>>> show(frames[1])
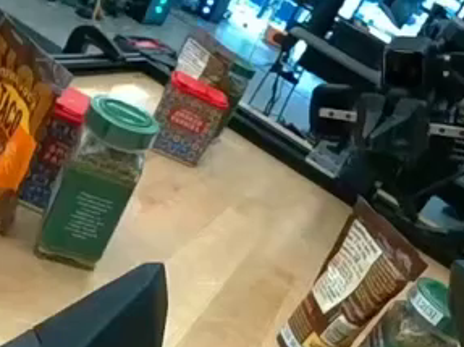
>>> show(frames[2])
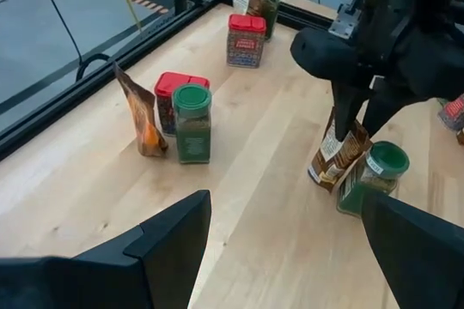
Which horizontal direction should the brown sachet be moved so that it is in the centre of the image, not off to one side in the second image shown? Left
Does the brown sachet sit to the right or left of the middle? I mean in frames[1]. Right
